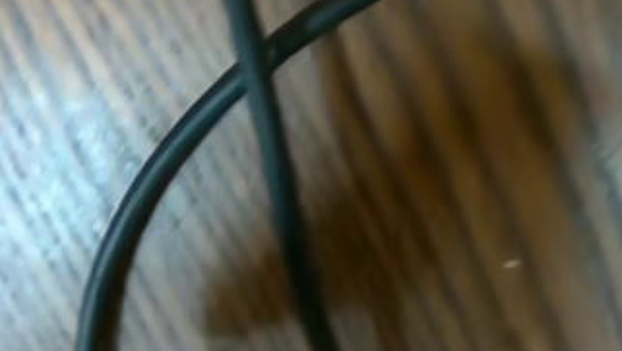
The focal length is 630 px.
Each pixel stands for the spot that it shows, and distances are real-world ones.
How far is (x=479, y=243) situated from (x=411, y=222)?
0.036 feet

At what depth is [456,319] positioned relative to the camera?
100mm

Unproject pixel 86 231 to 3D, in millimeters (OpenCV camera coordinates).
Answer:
(-37, 9, 107)

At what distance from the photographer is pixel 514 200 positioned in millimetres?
93

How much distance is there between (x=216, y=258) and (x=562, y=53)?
0.203ft

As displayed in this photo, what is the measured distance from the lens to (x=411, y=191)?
0.095 meters

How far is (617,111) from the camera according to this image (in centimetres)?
8.6

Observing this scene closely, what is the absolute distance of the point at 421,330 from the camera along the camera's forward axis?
102 mm

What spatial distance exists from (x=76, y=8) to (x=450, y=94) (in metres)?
0.056

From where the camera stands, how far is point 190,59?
0.309ft

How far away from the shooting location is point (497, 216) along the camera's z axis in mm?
94

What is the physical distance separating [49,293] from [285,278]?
0.141 feet

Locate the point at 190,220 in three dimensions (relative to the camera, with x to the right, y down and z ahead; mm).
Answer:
(-19, 7, 103)

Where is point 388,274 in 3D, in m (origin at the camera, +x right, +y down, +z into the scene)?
(0.012, 0.016, 0.100)

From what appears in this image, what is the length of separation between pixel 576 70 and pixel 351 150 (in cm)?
3.4

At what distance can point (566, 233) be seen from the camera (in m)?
0.093

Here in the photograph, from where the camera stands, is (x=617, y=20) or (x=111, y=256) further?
(x=111, y=256)

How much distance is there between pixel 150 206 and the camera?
0.102m
